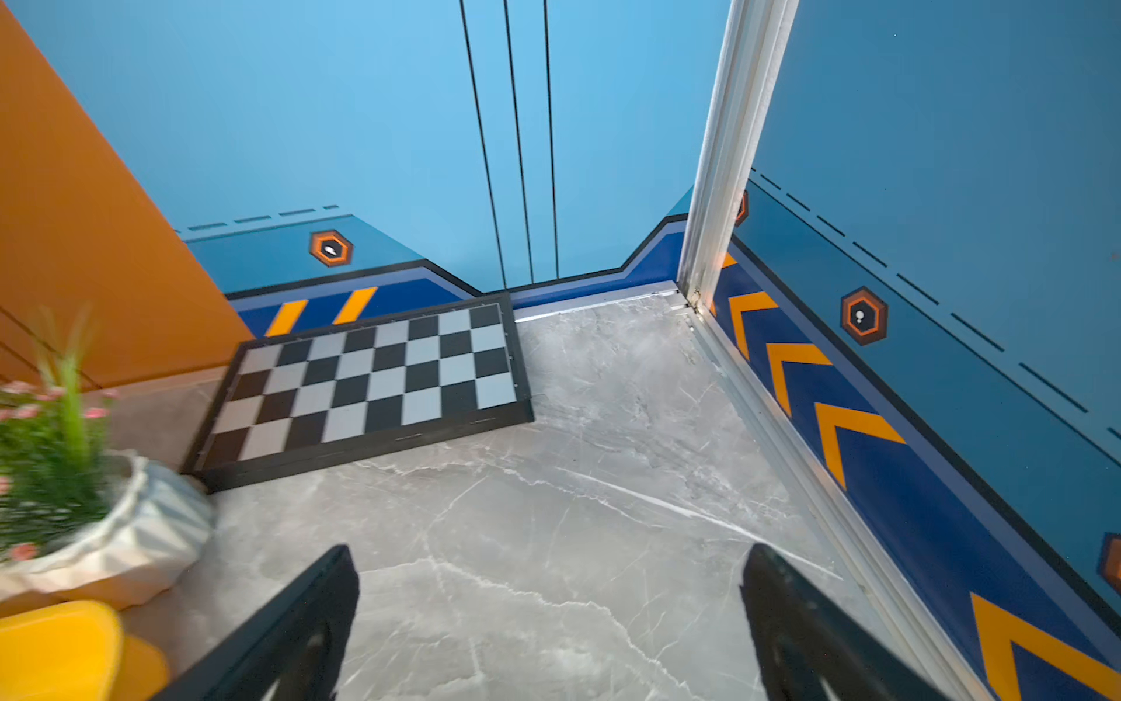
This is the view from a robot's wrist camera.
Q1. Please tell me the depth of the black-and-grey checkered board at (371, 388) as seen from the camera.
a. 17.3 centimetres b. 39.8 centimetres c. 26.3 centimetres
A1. b

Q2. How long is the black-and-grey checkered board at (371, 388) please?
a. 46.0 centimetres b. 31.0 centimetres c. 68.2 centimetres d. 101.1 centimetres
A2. b

